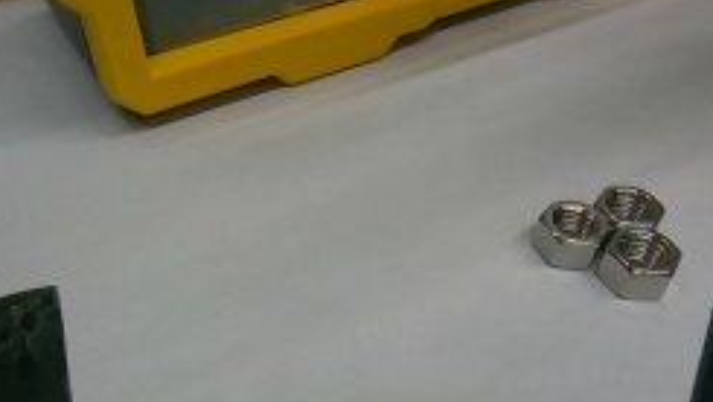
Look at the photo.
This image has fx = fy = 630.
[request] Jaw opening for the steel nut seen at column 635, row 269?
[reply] I'd put it at 2.1 cm.
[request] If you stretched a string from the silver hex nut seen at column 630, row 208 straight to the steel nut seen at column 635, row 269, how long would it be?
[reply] Just about 2.8 cm.
